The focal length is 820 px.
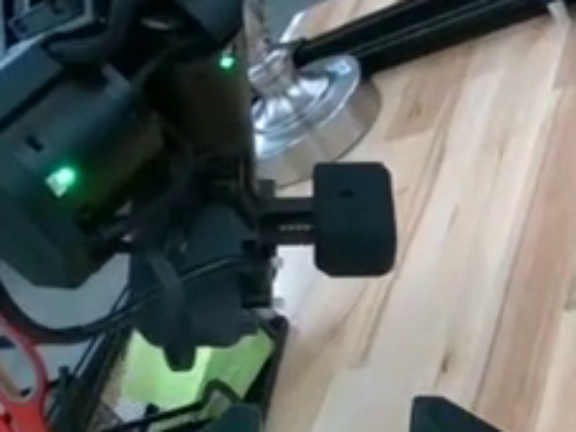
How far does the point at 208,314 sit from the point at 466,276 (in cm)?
18.7

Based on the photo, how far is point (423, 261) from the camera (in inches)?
19.78

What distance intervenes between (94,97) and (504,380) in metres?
0.238

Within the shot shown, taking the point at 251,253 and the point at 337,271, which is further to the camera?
the point at 337,271

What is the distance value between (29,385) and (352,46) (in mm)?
463

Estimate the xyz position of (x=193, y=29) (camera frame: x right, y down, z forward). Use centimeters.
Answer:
(-3.5, -6.8, 30.7)

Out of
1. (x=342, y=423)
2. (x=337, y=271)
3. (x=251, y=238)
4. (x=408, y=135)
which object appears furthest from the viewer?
(x=408, y=135)

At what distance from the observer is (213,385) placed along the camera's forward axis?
48.7 centimetres

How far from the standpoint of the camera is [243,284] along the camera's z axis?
0.345 m

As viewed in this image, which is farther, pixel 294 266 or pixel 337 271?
pixel 294 266

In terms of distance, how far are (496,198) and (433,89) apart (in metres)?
0.169

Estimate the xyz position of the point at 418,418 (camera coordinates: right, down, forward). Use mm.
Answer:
(16, 25, 100)

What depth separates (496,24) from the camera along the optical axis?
2.146ft

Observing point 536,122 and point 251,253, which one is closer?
point 251,253

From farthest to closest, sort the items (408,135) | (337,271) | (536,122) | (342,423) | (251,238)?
(408,135), (536,122), (342,423), (337,271), (251,238)

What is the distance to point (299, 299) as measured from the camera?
549 mm

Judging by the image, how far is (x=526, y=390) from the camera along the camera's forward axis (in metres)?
0.384

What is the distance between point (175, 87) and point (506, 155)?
28.3 centimetres

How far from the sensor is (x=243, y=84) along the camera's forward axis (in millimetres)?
332

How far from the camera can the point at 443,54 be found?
2.246ft

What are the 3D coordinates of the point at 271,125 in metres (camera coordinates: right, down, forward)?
(-0.014, -0.073, 0.680)

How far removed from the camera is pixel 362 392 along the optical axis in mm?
447

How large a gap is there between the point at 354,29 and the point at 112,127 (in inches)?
20.34
